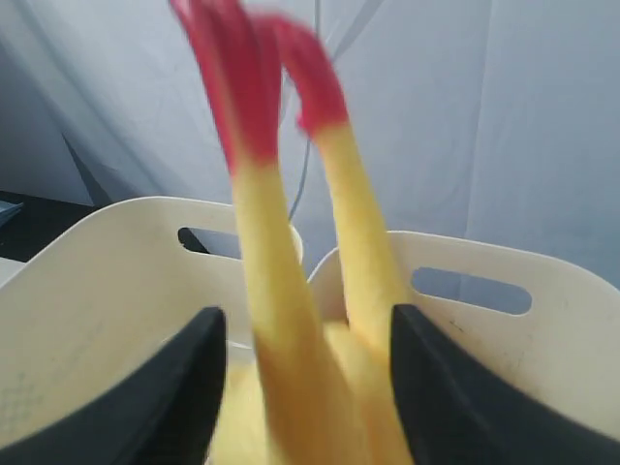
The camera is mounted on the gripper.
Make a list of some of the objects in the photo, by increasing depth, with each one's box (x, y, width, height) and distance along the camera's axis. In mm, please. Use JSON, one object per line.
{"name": "cream plastic bin", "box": [310, 232, 310, 208], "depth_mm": 296}
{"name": "cream plastic bin", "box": [0, 198, 251, 249], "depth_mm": 362}

